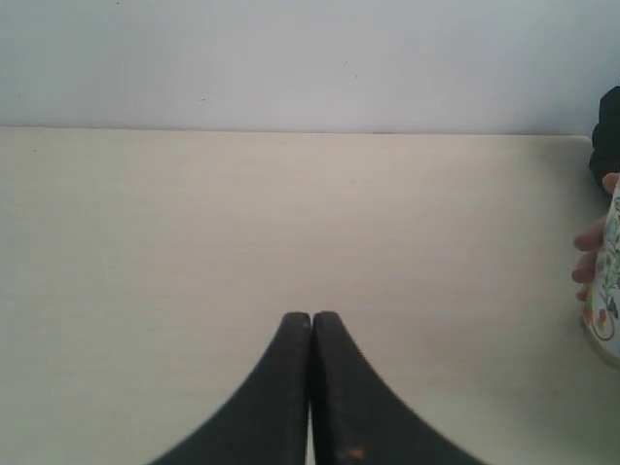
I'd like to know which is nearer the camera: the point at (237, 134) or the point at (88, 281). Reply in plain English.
That's the point at (88, 281).
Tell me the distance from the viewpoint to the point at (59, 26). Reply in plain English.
59.5 centimeters, roughly.
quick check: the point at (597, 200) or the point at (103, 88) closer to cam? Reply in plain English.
It looks like the point at (597, 200) is nearer.
